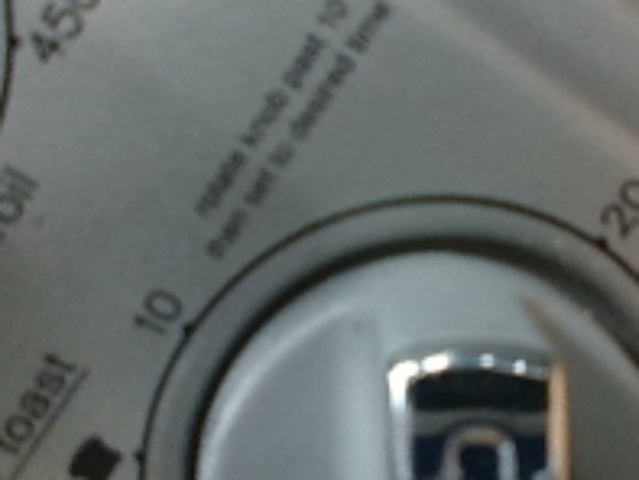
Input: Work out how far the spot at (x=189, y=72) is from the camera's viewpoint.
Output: 6.7cm from the camera.
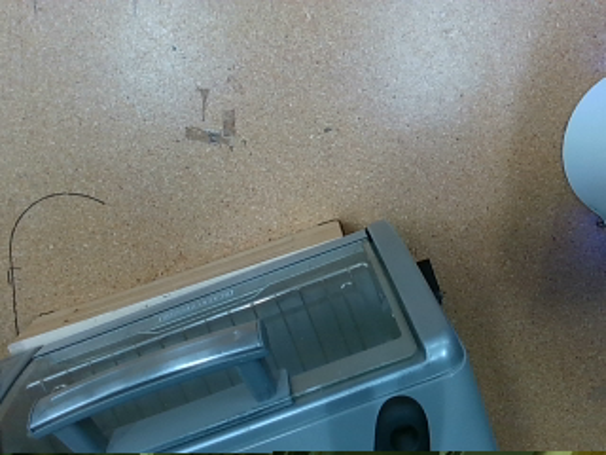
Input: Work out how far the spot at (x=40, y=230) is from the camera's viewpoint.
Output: 53.8cm from the camera.
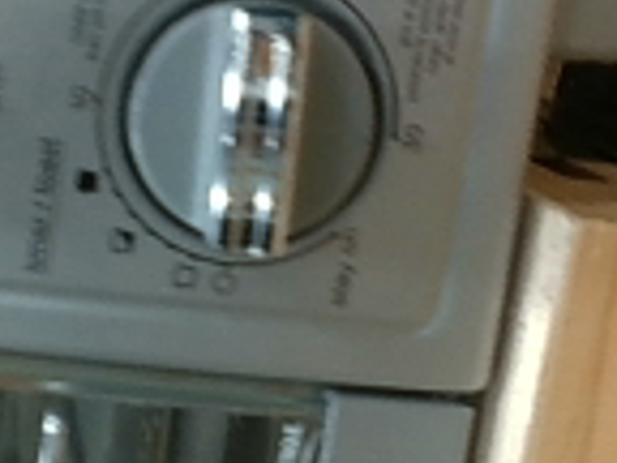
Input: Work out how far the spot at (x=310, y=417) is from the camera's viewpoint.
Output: 20.2cm from the camera.
